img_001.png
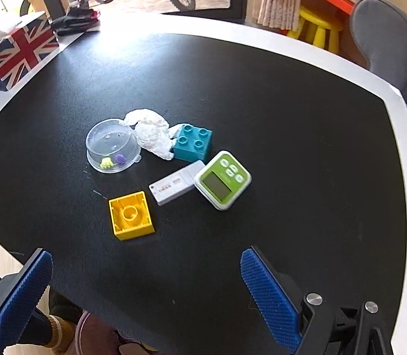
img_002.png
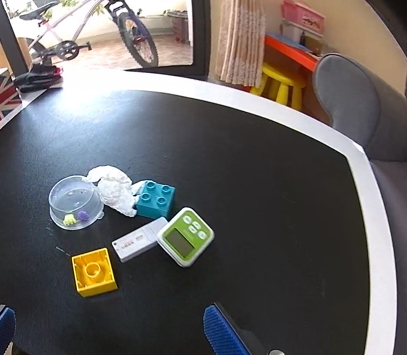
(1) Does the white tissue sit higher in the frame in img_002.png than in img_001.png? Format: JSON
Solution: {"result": "no"}
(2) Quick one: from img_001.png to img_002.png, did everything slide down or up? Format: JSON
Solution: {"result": "down"}
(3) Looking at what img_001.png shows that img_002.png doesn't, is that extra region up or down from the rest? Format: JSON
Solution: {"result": "down"}
